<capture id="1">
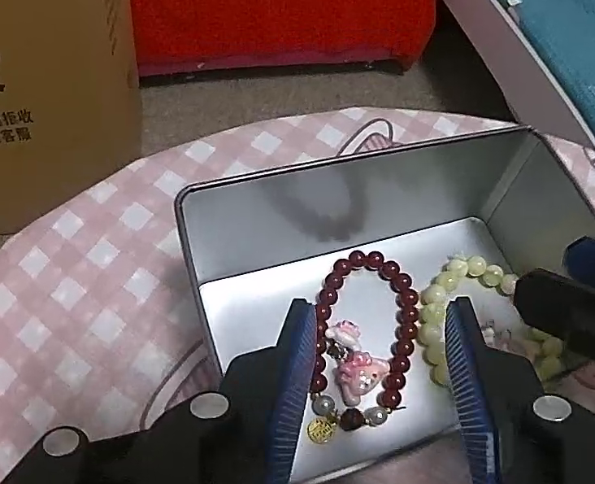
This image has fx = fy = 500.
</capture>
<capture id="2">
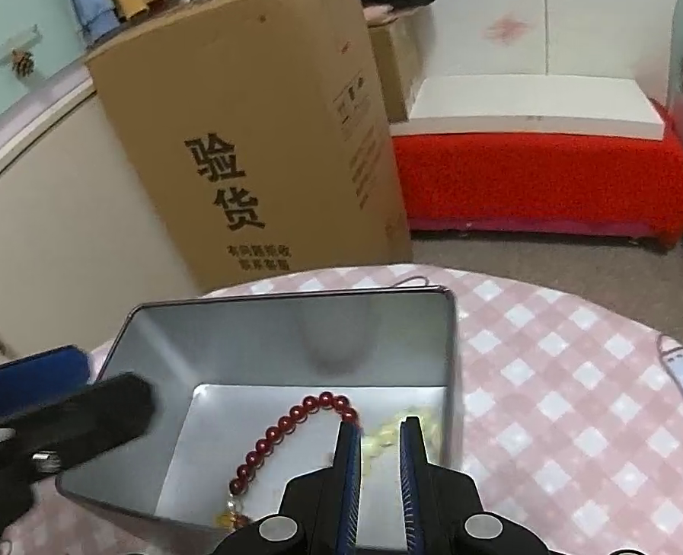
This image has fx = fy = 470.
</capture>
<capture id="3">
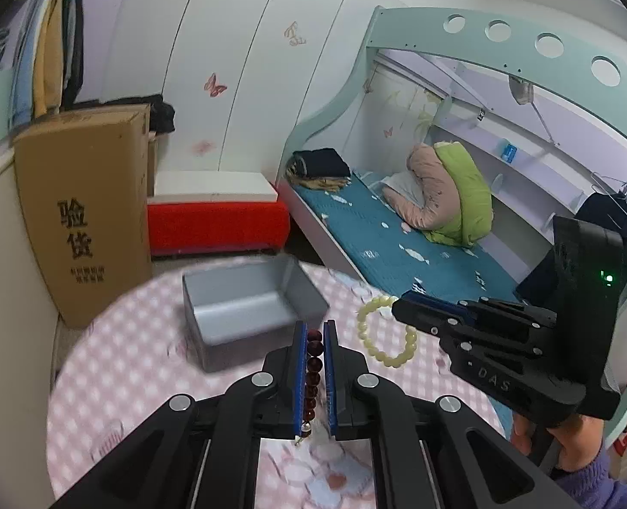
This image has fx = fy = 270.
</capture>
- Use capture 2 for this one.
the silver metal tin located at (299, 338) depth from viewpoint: 20.1 cm.
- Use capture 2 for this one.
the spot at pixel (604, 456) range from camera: 16.5 cm.
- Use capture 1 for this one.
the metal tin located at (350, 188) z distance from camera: 18.2 cm.
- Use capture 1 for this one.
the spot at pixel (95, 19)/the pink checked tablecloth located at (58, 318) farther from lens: The spot at pixel (95, 19).
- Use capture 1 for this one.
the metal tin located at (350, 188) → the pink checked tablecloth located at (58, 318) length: 13.6 cm.
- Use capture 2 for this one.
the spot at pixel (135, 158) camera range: 89.8 cm.
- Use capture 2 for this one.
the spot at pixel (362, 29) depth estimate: 86.7 cm.
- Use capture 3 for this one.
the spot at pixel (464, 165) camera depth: 137.4 cm.
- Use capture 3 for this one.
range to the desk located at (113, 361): 21.6 cm.
